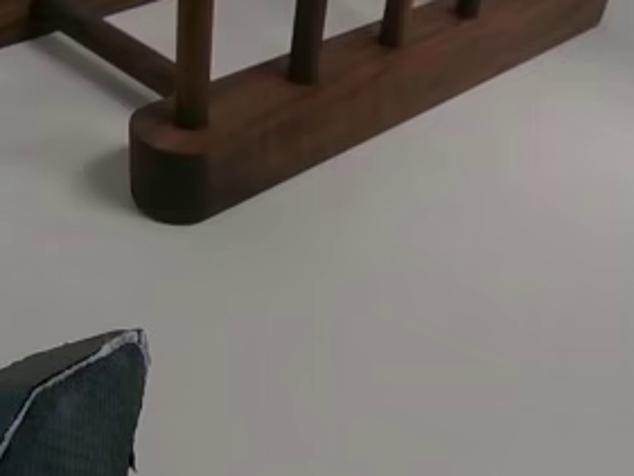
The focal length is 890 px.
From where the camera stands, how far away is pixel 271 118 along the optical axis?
0.22 metres

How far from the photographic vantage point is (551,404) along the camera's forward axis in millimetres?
182

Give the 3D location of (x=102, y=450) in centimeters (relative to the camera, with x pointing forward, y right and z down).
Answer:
(9.0, -2.1, 2.1)

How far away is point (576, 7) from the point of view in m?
0.32

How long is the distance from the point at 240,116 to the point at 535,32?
0.443 ft

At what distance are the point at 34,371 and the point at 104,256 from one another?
0.406 feet

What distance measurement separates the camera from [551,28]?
12.41 inches

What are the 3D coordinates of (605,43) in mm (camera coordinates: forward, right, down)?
(332, 108, -73)

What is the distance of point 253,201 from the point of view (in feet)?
0.75

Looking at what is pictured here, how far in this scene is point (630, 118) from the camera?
0.29 metres

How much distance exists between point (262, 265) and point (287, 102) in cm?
4.6

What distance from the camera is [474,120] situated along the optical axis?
0.898 feet

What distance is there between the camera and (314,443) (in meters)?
0.17

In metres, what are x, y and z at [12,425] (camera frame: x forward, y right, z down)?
(0.072, -0.024, 0.015)

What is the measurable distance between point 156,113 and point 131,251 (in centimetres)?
3.4

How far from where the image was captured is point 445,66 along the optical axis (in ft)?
0.89
